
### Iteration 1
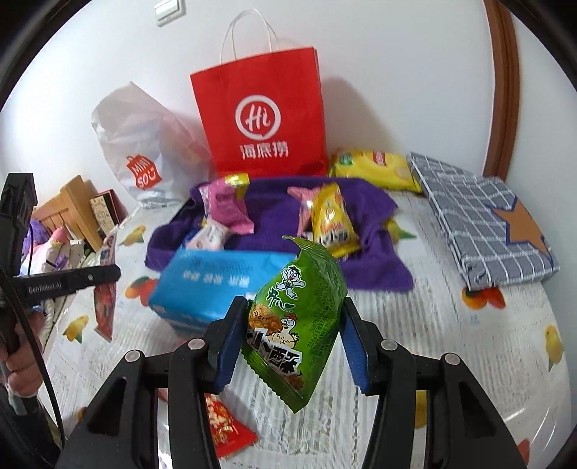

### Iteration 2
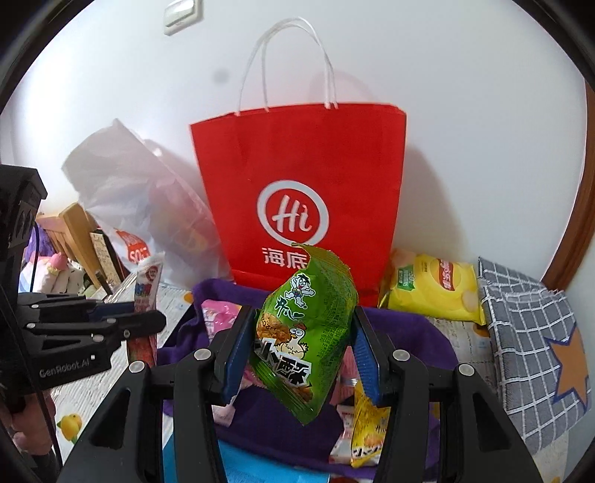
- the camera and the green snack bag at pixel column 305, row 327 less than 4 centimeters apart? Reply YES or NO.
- NO.
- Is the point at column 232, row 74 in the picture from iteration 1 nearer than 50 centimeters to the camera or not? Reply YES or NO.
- YES.
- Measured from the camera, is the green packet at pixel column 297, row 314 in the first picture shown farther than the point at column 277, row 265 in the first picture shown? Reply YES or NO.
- NO.
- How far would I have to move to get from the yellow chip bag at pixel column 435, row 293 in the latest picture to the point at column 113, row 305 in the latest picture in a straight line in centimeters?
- Approximately 37.5 centimeters.
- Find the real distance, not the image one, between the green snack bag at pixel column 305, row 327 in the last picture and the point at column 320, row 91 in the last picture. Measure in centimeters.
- Approximately 31.3 centimeters.
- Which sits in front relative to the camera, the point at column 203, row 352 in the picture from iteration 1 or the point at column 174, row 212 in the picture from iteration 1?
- The point at column 203, row 352 in the picture from iteration 1.
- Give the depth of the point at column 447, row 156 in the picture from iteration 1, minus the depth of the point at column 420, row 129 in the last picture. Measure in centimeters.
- 16.6 centimeters.
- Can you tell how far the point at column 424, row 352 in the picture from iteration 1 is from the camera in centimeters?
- Approximately 17.9 centimeters.
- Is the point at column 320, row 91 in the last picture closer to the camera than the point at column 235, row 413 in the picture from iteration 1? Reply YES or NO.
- NO.
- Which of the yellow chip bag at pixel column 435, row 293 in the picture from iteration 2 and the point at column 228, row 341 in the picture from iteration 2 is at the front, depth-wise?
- The point at column 228, row 341 in the picture from iteration 2.
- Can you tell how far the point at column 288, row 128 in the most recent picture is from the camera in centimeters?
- Approximately 18.8 centimeters.
